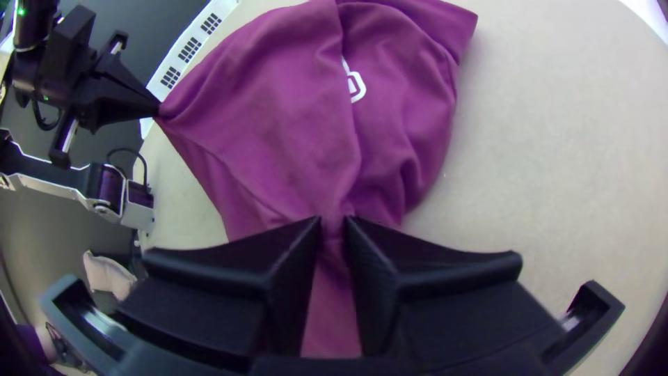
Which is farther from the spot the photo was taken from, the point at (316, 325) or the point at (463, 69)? Comparing how far the point at (316, 325) and the point at (463, 69) are from the camera, the farther is the point at (463, 69).
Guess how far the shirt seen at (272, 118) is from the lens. The camera is separated from the shirt seen at (272, 118) by 13.9 cm.
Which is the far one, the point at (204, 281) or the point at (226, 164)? Between the point at (204, 281) and the point at (226, 164), the one lying at greater depth is the point at (226, 164).
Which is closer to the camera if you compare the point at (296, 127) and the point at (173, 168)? Of the point at (173, 168) and the point at (296, 127), the one nearer the lens is the point at (296, 127).
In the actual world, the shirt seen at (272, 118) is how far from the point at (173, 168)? The distance from the shirt seen at (272, 118) to the point at (173, 168) is 29.5 cm.
